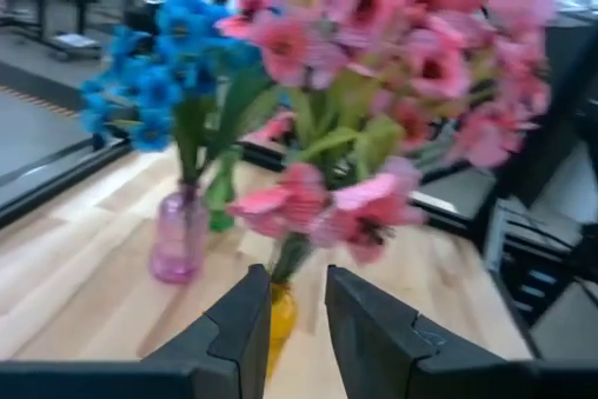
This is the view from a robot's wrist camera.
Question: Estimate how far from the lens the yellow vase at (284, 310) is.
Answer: 33.4cm

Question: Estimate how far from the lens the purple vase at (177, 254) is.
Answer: 44.9cm

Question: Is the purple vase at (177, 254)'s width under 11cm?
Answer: yes

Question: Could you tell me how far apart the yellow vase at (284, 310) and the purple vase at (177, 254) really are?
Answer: 17.1cm

